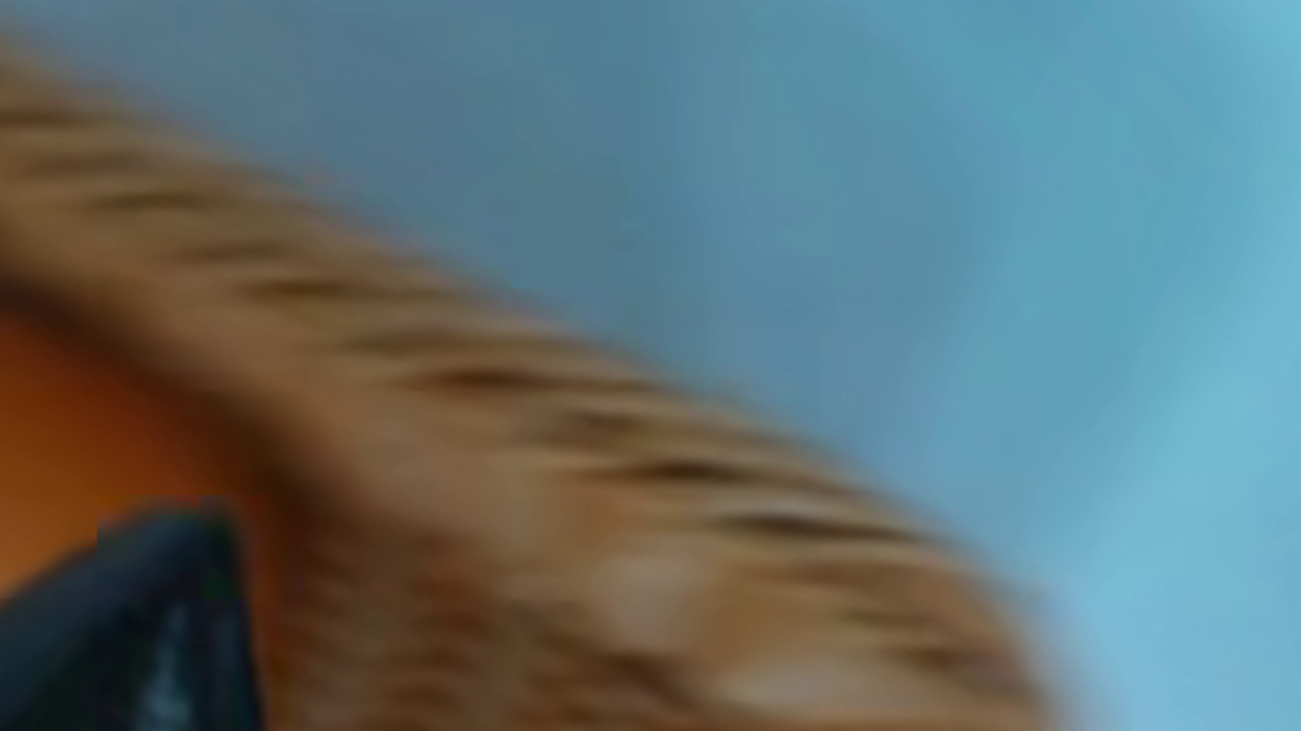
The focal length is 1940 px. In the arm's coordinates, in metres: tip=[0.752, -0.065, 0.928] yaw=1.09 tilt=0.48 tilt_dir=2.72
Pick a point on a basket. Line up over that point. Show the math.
Basket: at (584, 700)
Where the gripper would land: (980, 439)
Error right in the picture ~ -0.062 m
Error up in the picture ~ -0.038 m
Picture right, in the arm's axes = (cos(yaw), sin(yaw)) = (cos(1.09), sin(1.09)) = (0.462, 0.887)
Picture up, in the arm's axes = (-sin(yaw), cos(yaw)) = (-0.887, 0.462)
Move = error right * picture right + error up * picture up = -0.062 * (0.462, 0.887) + (-0.038) * (-0.887, 0.462) = (0.005, -0.073) m
Goal = tip + move = (0.752, -0.065) + (0.005, -0.073) = (0.757, -0.138) m
Distance to move = sqrt(0.005**2 + (-0.073)**2) = 0.073 m
Lined up to begin with (within 0.02 m)? 0.073 >= 0.02, so no
